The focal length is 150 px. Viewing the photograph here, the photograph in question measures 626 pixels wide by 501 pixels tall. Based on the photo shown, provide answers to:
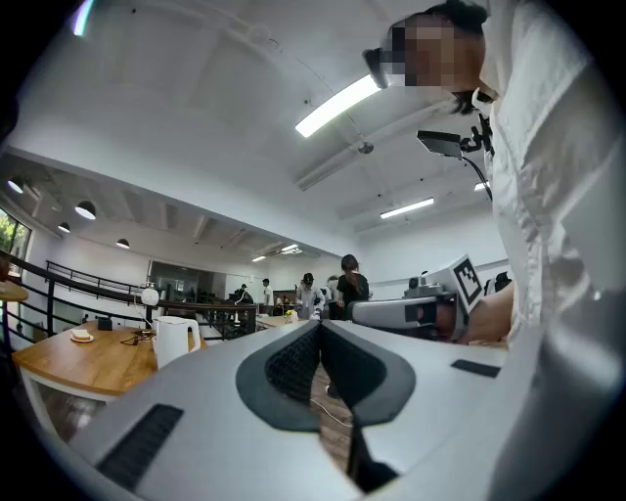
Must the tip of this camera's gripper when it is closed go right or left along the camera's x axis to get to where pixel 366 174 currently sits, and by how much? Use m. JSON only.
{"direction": "right", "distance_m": 1.112}

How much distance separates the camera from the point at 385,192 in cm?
333.3

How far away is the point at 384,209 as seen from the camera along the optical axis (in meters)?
3.879

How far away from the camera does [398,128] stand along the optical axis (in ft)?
5.960

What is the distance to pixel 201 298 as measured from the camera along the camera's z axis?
5967 mm

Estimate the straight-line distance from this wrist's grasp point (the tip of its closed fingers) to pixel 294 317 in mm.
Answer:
2218

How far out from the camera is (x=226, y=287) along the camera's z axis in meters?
5.771

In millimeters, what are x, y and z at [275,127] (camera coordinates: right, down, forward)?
(-672, -2084, 2041)

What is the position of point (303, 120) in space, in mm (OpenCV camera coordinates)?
(-120, -1389, 1283)

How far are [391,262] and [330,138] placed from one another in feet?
12.258

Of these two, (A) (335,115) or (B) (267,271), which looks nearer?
(A) (335,115)

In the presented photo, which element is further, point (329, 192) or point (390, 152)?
point (329, 192)

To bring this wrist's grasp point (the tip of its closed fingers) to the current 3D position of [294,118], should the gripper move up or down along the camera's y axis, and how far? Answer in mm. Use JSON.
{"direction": "up", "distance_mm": 2179}

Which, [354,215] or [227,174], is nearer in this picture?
[227,174]

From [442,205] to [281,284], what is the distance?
6.416 m

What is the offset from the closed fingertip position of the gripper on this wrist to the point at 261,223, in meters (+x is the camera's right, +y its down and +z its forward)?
(-0.882, -0.488, 2.214)

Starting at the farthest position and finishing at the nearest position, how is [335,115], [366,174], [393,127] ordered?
[366,174]
[393,127]
[335,115]

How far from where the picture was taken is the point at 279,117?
1.883 meters

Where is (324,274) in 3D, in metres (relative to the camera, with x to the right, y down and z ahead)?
(0.371, 0.971, 5.769)

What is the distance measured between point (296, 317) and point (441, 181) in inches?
165.75

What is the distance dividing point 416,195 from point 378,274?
2.569m

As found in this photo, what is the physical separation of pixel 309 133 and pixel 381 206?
3.027 meters

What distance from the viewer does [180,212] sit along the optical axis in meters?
3.981

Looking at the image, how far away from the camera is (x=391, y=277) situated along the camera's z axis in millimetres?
4151

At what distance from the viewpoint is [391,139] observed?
199.3cm

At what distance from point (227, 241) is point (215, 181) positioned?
4935 millimetres

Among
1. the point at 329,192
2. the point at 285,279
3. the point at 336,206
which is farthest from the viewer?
the point at 285,279
